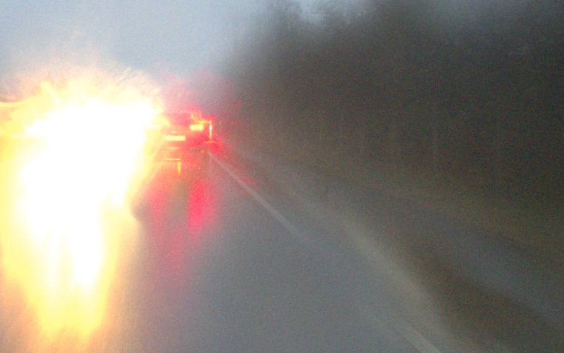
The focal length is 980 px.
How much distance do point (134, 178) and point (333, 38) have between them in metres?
21.5

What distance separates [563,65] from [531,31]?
169 cm

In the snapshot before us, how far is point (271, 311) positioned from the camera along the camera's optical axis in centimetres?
780

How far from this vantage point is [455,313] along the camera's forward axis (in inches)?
330

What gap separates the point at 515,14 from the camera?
74.7 feet

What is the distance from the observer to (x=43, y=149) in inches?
1432

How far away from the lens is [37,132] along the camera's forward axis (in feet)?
119

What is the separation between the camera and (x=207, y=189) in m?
24.7

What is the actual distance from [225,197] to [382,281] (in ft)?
49.7

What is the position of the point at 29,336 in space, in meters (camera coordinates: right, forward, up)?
(-1.72, 6.61, -1.03)

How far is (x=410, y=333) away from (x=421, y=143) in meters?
23.9

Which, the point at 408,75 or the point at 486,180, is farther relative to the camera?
the point at 408,75

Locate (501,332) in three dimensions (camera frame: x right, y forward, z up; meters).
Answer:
(1.63, 7.61, -1.10)

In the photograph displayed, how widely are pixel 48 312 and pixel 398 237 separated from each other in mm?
5940

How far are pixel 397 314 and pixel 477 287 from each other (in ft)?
5.41

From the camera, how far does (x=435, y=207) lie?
1930cm

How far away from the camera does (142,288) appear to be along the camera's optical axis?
8528 millimetres

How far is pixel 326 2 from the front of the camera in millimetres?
47659

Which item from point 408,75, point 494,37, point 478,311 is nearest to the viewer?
point 478,311

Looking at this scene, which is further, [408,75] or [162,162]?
[408,75]

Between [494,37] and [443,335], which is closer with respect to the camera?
[443,335]

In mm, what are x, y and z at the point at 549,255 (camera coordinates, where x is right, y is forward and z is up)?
(3650, 13959, -1016)

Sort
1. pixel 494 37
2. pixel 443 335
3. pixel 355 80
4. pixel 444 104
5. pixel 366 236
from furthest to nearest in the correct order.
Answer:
pixel 355 80 > pixel 444 104 > pixel 494 37 > pixel 366 236 > pixel 443 335
